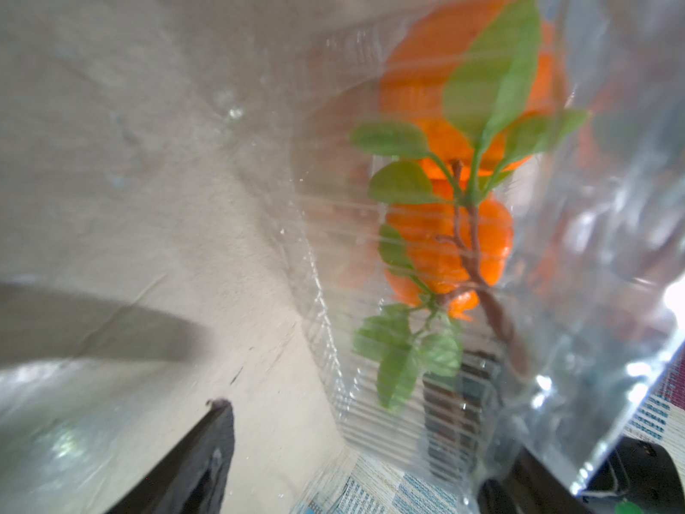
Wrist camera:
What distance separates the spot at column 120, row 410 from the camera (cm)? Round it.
9 centimetres or so.
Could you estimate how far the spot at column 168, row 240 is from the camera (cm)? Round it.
8 centimetres from the camera.
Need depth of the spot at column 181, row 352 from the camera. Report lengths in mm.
I'd say 96 millimetres.
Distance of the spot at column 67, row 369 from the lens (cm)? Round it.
Roughly 7 centimetres.
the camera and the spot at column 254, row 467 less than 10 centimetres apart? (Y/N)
N.
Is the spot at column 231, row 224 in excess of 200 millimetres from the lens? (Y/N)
N.
